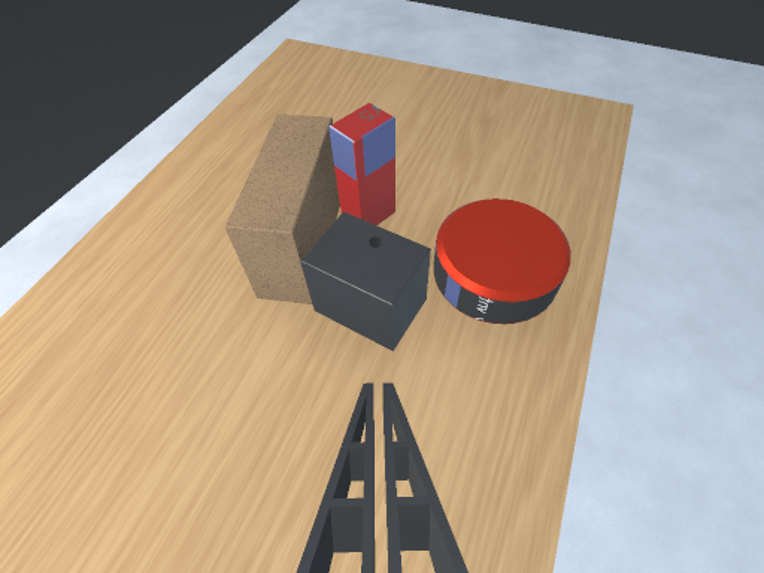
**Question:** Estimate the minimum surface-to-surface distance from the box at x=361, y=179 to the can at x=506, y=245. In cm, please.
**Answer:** roughly 5 cm

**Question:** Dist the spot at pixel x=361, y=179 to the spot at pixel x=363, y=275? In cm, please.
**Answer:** roughly 8 cm

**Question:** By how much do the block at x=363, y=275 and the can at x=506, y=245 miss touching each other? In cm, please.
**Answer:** roughly 1 cm

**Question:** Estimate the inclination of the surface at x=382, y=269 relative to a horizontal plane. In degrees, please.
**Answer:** roughly 0°

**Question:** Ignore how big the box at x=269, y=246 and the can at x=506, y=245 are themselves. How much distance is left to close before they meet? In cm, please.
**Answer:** roughly 8 cm

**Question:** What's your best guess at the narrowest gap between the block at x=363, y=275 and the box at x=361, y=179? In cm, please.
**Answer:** roughly 3 cm

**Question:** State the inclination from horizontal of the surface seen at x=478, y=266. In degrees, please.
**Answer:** roughly 0°

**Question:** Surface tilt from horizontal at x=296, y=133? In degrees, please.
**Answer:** roughly 0°

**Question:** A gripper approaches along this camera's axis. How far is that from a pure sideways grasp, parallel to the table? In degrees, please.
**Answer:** roughly 55°

